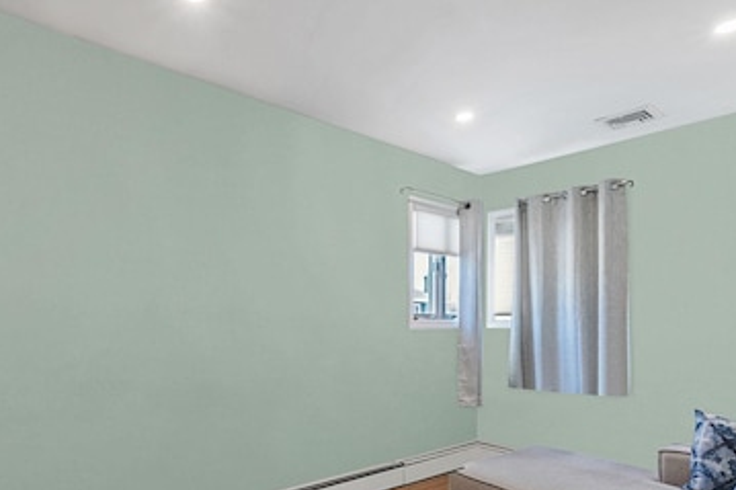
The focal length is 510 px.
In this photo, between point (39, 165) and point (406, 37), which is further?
point (406, 37)

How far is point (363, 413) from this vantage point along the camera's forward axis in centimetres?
362

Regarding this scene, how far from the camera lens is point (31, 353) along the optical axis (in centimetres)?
207

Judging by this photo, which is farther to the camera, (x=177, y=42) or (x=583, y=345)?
(x=583, y=345)

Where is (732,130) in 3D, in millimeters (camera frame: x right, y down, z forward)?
(2267, -688, 3789)

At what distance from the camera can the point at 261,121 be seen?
3196 millimetres

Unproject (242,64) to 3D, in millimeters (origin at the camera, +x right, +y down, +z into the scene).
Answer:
(-696, -948, 2762)

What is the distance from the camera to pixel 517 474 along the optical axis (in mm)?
2556

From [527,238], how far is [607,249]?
24.5 inches

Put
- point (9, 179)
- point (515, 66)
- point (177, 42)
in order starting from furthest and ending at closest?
1. point (515, 66)
2. point (177, 42)
3. point (9, 179)

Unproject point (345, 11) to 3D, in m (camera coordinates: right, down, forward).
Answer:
(-0.13, -1.00, 2.37)

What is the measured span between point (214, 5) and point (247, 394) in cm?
204

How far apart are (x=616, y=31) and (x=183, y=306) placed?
251cm

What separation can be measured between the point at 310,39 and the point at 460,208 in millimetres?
2459

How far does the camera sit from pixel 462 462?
14.3ft

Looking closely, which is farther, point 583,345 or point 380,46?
point 583,345

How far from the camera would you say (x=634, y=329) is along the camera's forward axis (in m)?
3.99

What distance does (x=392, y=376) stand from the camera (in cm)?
389

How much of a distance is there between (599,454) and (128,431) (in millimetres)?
3442

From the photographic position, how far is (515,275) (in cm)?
452

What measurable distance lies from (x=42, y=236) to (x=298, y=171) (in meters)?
1.65

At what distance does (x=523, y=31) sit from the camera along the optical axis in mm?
2665

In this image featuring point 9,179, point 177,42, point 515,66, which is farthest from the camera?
point 515,66
